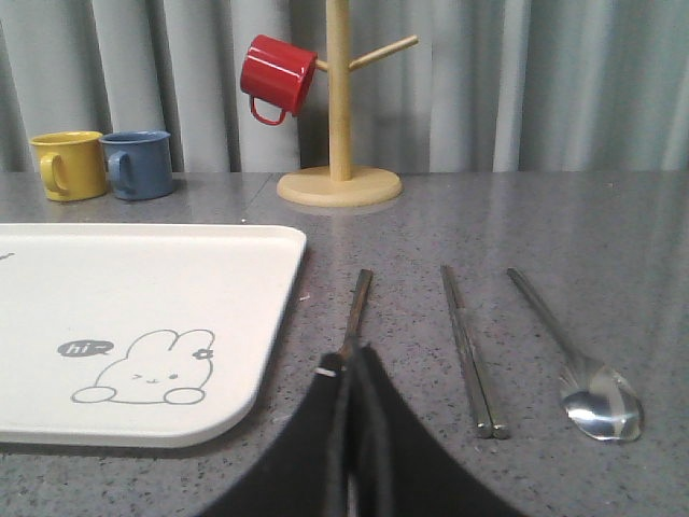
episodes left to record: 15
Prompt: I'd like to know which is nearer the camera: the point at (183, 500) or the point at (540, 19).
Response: point at (183, 500)

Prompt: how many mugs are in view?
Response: There are three mugs.

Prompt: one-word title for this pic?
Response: Tabletop

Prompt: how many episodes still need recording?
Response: 15 episodes

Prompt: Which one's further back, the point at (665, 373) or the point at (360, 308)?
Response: point at (360, 308)

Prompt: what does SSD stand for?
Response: Solid-state drive

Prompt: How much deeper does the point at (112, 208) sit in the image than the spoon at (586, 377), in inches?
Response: 11.4

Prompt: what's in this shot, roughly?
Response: A white tray with a cartoon drawing and some thin utensils lie on a dark speckled surface, with colored cups and a wooden stand behind them.

